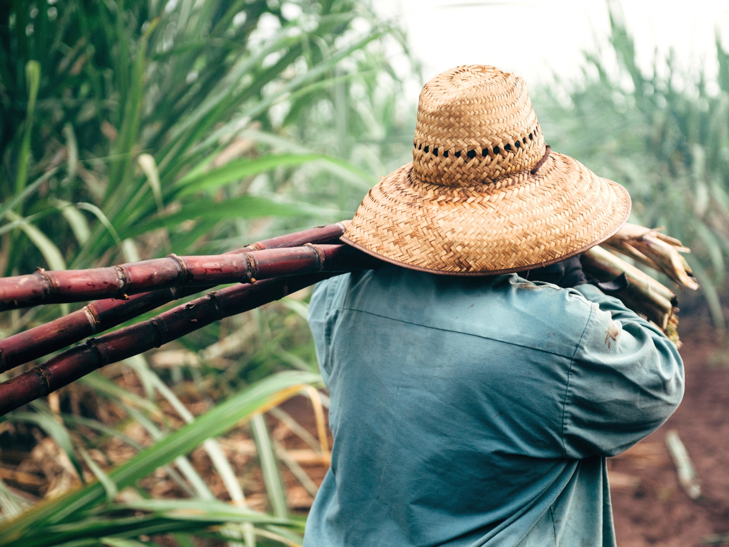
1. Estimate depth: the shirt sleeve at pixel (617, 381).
The depth is 114 cm.
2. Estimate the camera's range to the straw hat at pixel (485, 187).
About 123 cm.
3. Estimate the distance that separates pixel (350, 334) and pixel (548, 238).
34 cm
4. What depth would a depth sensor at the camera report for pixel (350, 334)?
The camera is 131 cm from pixel (350, 334).
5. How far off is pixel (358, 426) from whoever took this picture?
129 cm.
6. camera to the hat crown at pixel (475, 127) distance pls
That's 121 cm.
